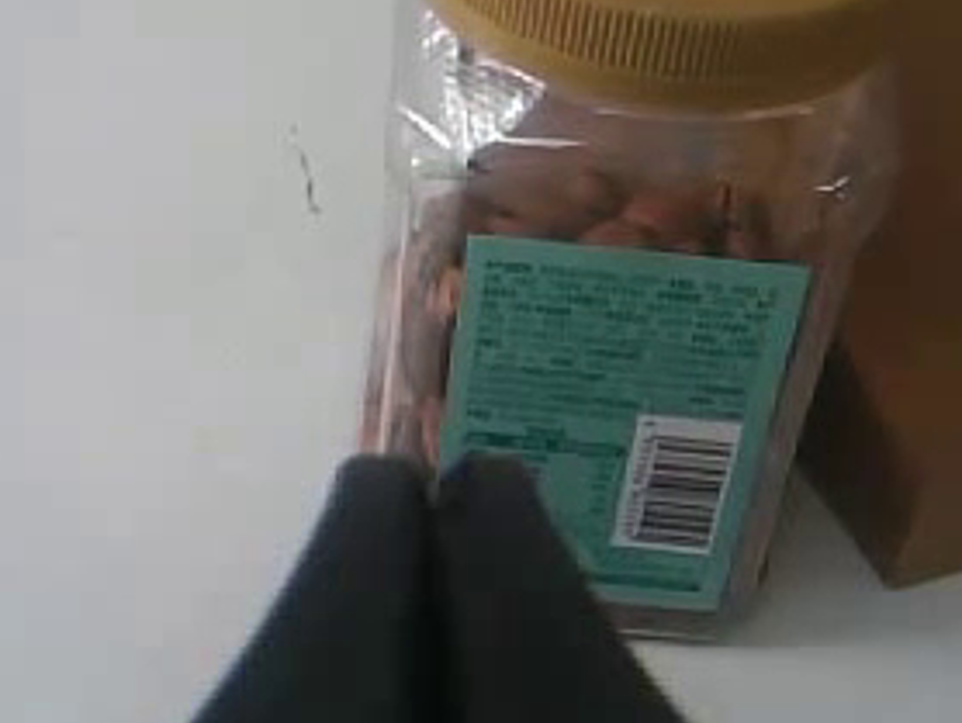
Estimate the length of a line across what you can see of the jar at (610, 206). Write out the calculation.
Real span ≈ 8.4 cm
Opposite edges: (391, 188), (870, 228)
Span in the image = √((870 - 391)² + (228 - 188)²) = 481 px
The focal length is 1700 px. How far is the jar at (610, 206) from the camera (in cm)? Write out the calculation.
Distance = focal length × real span / span in the image = 1700 × 8.4 / 481 = 29.7 cm
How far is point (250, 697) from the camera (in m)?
0.09
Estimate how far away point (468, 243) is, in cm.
29.3
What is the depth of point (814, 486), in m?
0.40
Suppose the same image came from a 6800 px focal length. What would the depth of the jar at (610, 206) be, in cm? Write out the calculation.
Distance = focal length × real span / span in the image = 6800 × 8.4 / 481 = 118.8 cm
